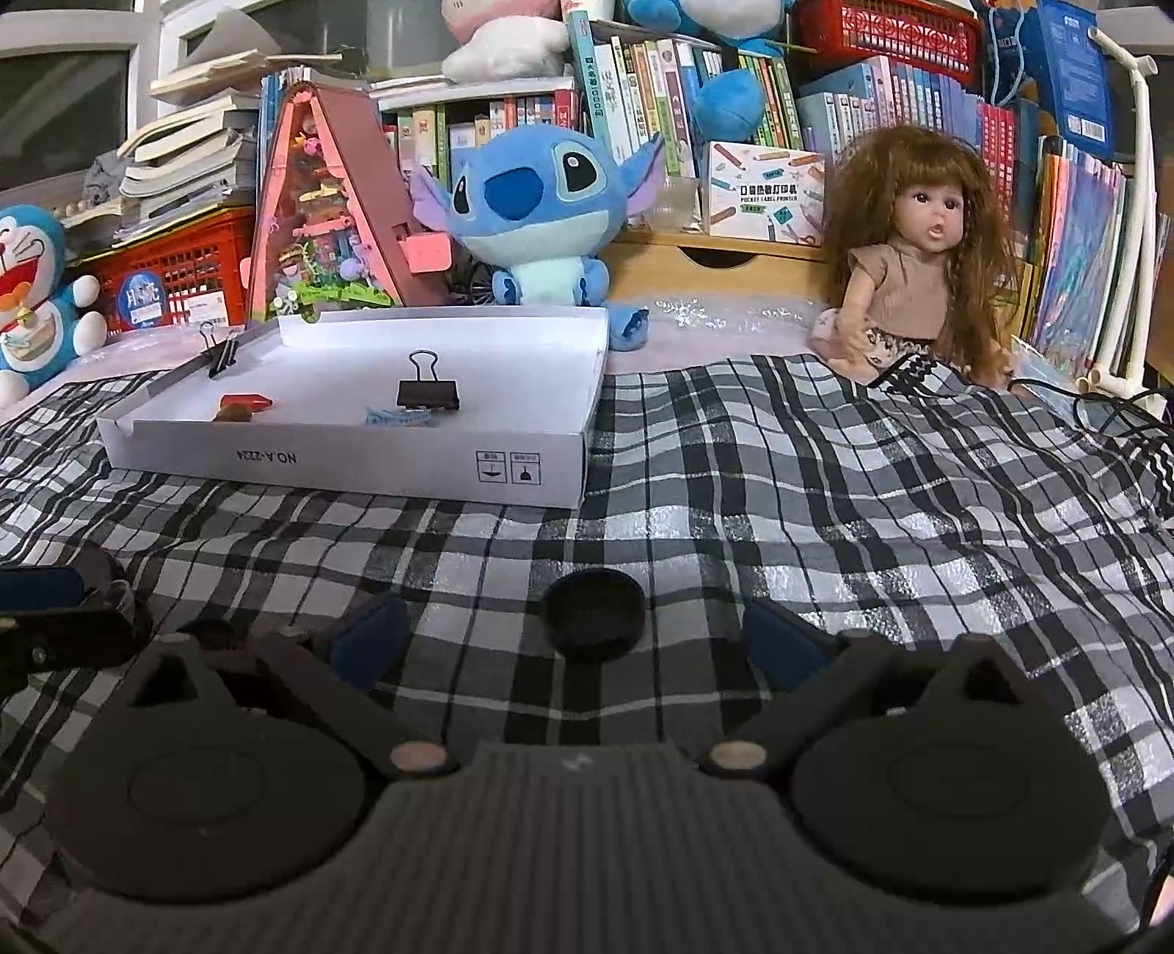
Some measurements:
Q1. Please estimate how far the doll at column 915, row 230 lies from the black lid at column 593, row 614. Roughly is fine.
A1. 404 mm

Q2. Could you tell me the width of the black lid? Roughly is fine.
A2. 33 mm

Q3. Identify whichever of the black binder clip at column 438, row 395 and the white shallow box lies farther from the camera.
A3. the white shallow box

